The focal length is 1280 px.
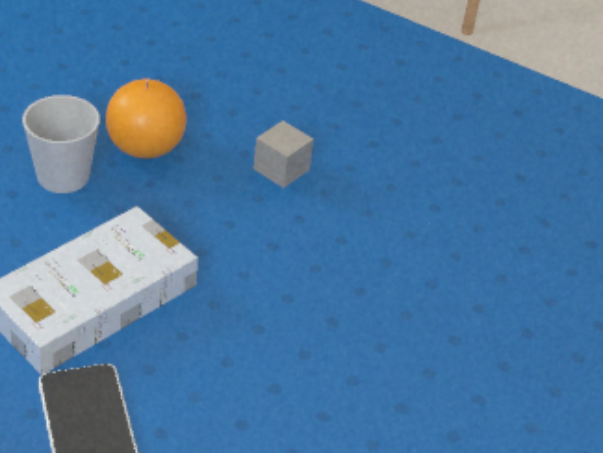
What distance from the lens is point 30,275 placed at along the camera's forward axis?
3.750 ft

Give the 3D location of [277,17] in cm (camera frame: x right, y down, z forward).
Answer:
(-2.9, -25.3, 155.0)

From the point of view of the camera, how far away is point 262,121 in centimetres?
140.0

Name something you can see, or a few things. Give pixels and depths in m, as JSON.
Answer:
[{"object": "phone", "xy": [91, 437], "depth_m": 1.056}, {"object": "cube", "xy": [282, 153], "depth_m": 1.298}, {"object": "cup", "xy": [62, 158], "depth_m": 1.243}, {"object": "box", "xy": [89, 288], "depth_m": 1.139}]

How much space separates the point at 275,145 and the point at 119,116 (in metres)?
0.162

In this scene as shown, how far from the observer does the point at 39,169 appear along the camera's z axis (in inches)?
49.87

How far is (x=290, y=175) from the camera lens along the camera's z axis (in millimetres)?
1320

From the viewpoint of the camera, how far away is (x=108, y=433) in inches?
41.77

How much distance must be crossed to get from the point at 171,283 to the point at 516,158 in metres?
0.431

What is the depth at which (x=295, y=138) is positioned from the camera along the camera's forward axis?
1.318 meters

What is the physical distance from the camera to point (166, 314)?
1177 millimetres

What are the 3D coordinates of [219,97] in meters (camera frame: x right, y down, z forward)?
(-0.091, -0.144, 1.425)

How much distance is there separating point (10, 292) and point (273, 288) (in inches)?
9.86

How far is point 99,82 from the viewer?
1.424 meters

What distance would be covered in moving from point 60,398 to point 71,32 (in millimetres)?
558
